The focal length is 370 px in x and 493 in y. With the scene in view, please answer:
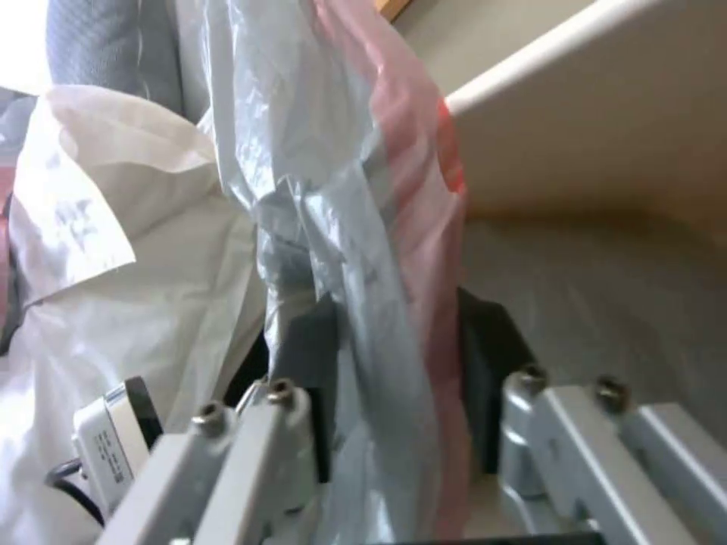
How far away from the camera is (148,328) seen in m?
0.406

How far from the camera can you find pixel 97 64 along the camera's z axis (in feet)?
1.784

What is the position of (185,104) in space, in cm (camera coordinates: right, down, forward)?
(-32.8, -23.4, 67.2)

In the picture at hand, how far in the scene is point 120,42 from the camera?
55.3cm

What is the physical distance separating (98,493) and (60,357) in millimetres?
299

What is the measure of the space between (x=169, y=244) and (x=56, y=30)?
0.375m

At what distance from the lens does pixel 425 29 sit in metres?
0.346

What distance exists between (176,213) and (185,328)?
0.327 feet

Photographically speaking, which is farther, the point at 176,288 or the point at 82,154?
the point at 176,288

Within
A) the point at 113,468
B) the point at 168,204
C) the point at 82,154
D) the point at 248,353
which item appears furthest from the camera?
the point at 248,353

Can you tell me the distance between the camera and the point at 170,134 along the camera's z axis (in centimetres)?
39.7

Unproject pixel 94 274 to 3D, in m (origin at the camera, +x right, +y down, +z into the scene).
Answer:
(-0.267, 0.000, 0.360)

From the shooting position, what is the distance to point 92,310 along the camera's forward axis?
390 mm

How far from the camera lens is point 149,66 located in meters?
0.588

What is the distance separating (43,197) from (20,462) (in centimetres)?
18.9

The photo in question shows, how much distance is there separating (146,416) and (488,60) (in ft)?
1.113

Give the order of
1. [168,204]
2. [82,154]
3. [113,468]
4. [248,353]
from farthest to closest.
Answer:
[248,353], [168,204], [82,154], [113,468]

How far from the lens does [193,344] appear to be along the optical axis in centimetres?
43.0

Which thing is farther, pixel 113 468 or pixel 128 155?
pixel 128 155

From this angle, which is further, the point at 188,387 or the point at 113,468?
the point at 188,387

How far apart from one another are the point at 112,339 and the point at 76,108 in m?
0.176

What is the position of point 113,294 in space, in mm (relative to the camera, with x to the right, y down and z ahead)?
(-273, 16, 399)

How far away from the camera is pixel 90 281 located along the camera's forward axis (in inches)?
15.42
